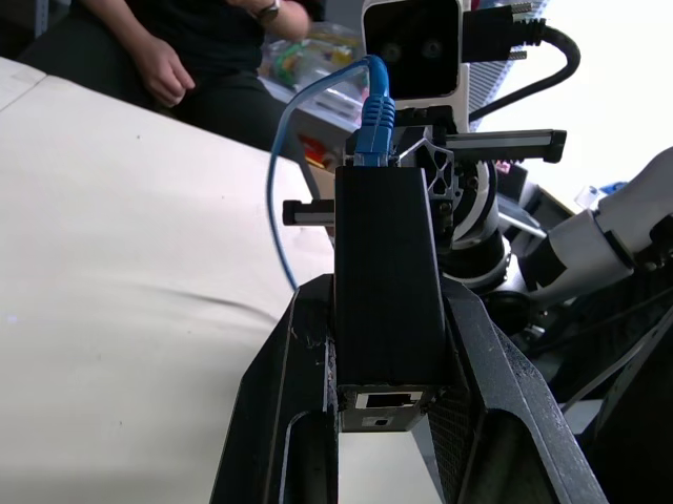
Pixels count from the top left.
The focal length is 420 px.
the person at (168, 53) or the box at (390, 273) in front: the box
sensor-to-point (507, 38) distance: 172 millimeters
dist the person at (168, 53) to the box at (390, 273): 886 millimeters
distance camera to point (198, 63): 883 millimeters
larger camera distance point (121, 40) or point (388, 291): point (121, 40)
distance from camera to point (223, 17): 872 millimeters
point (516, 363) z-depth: 66 millimeters
